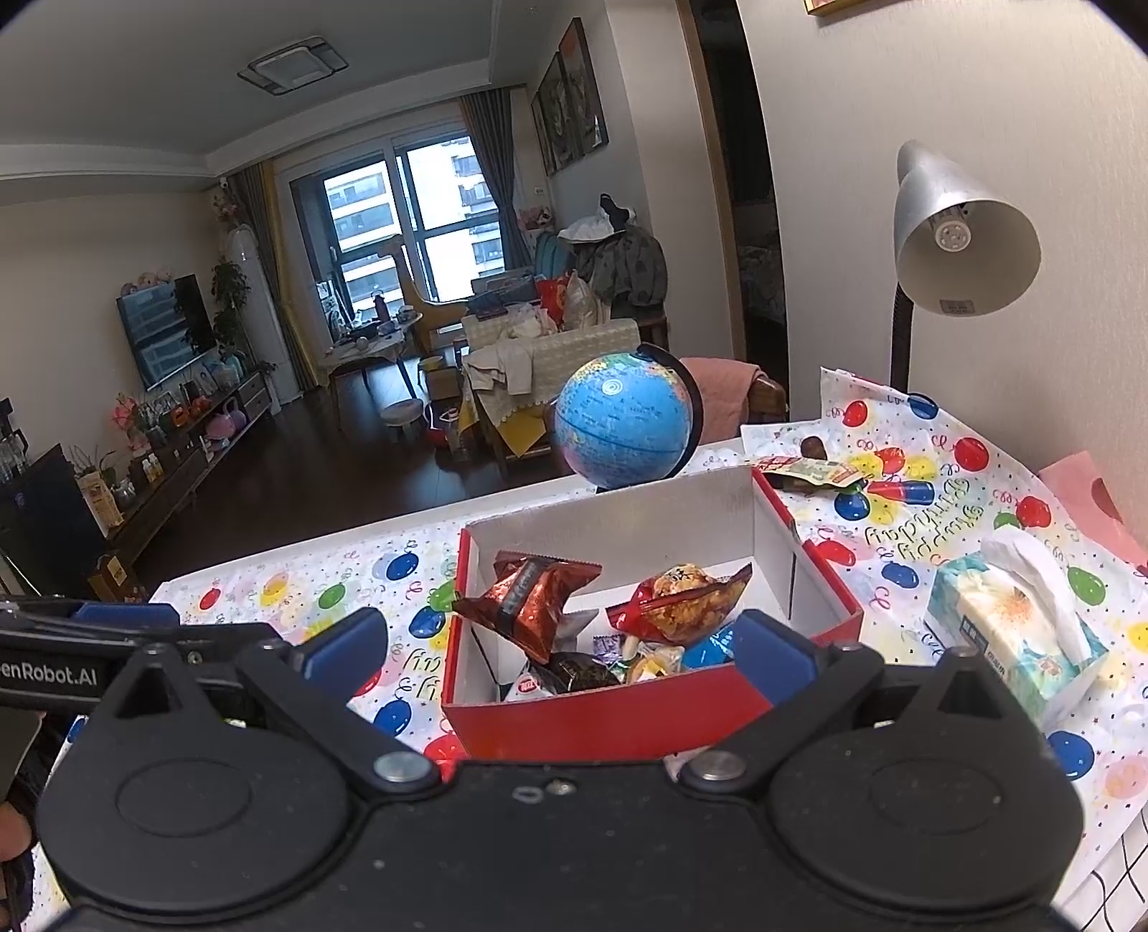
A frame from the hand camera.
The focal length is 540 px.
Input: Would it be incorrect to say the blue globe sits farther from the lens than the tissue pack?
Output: No.
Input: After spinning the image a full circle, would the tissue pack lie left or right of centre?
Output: Right.
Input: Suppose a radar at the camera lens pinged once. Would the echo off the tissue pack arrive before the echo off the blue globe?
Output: Yes.
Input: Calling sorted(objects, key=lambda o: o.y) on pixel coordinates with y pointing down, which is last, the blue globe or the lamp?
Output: The blue globe.
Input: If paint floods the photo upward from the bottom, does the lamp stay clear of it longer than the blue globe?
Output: Yes.
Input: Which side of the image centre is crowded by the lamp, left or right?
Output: Right.
